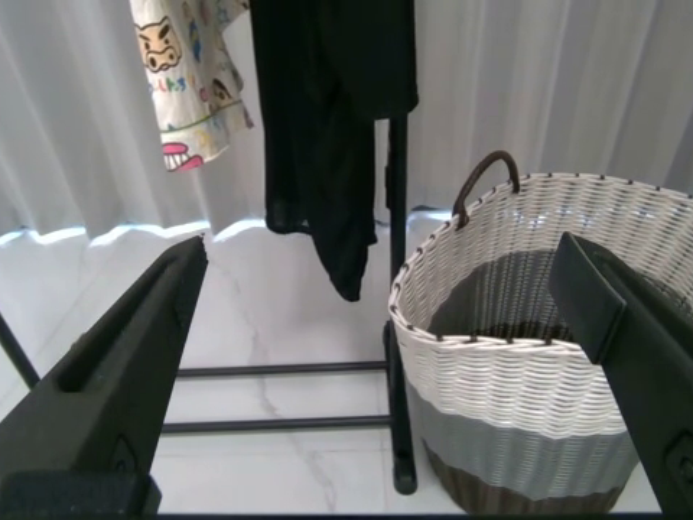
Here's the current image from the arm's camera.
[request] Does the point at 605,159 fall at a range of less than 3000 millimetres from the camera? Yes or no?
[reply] yes
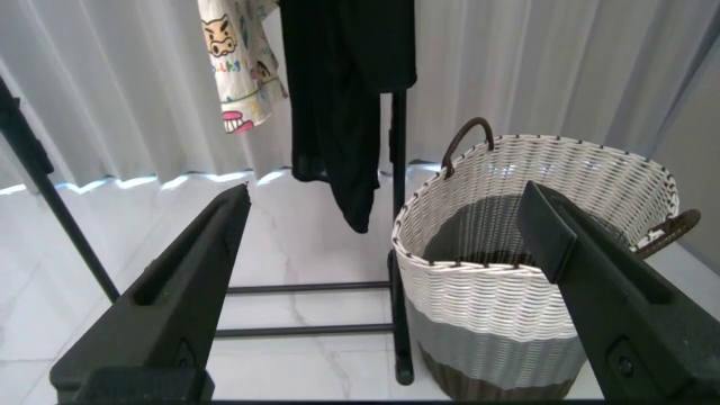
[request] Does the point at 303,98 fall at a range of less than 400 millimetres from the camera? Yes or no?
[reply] no
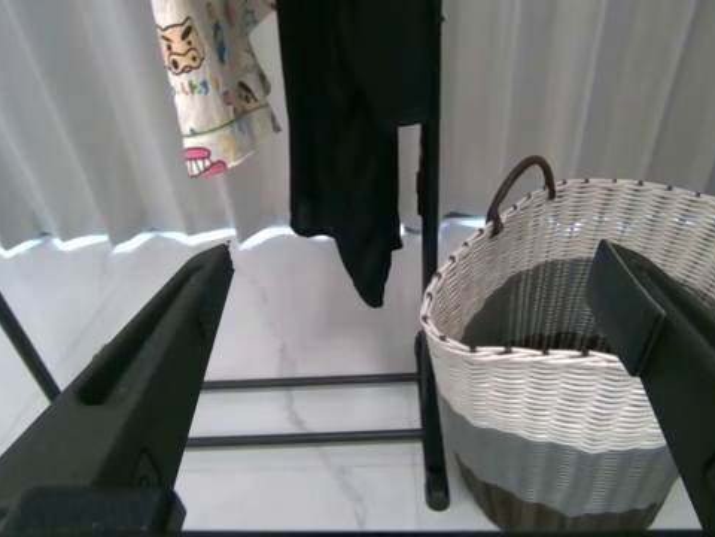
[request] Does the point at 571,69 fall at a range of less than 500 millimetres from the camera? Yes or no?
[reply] no
